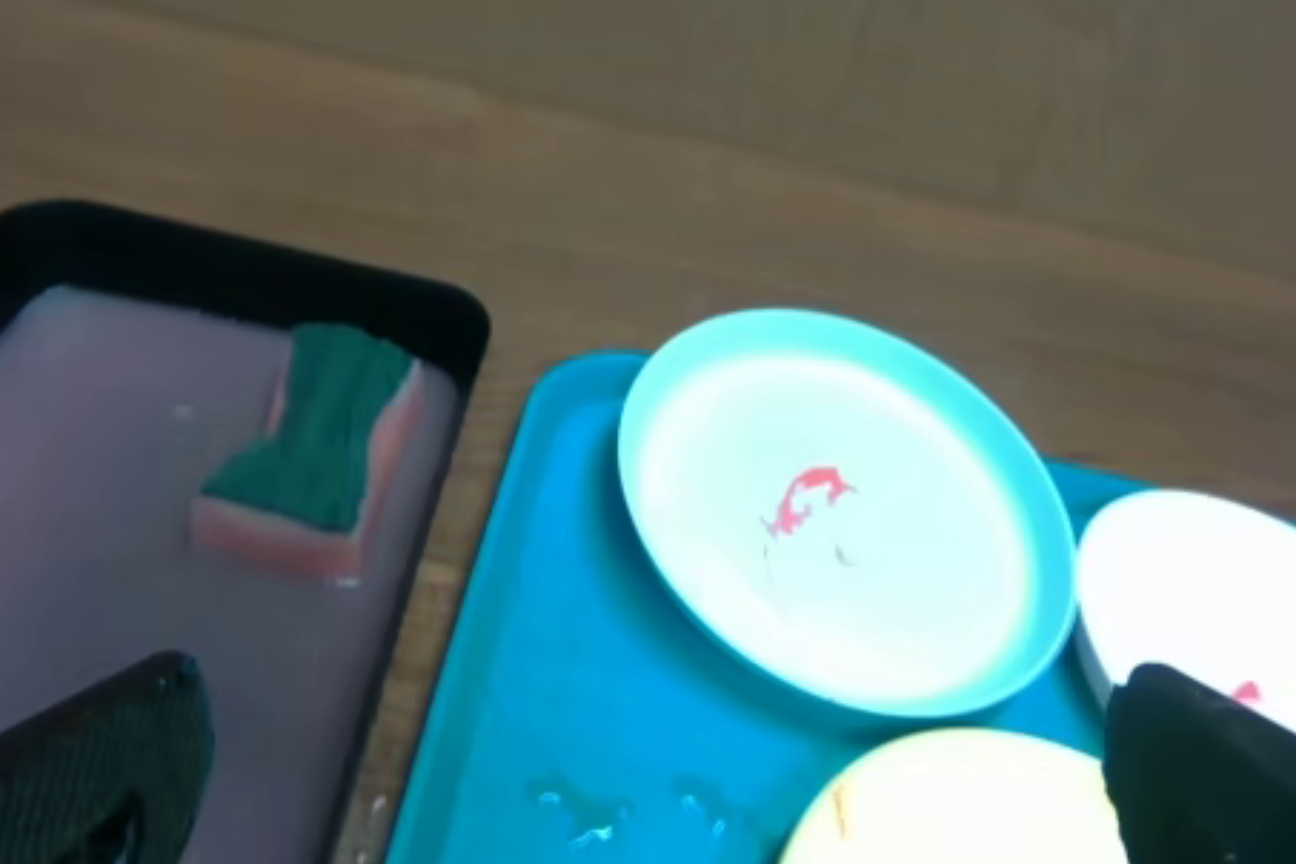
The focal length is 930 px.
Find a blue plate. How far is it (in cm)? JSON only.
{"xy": [845, 513], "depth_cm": 37.8}
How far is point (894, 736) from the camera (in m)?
0.311
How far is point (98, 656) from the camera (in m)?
0.265
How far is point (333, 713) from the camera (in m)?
0.269
